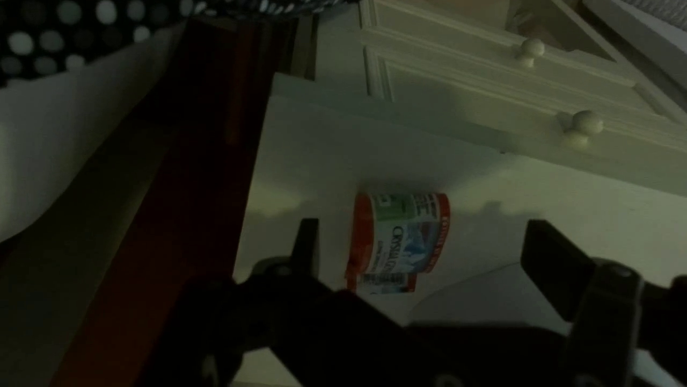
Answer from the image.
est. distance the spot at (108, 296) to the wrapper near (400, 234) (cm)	17.9
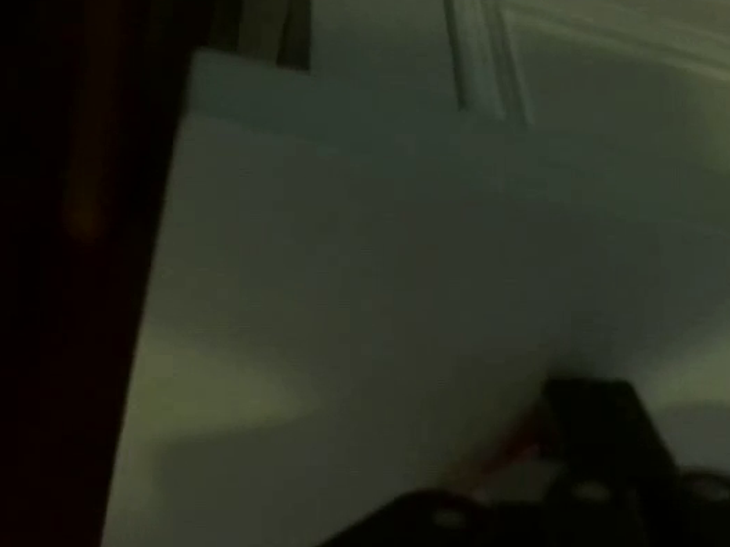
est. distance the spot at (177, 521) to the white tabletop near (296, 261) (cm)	6.4
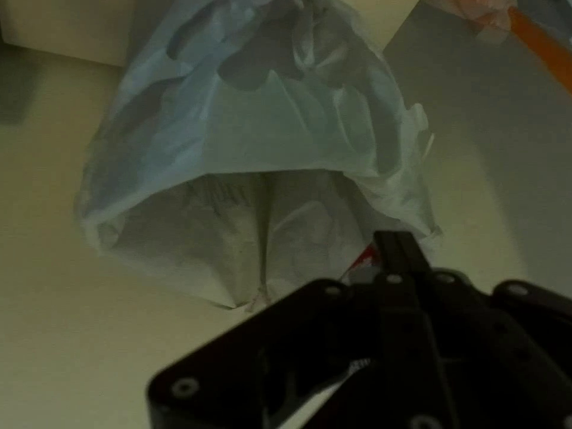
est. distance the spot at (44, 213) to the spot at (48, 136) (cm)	8.1
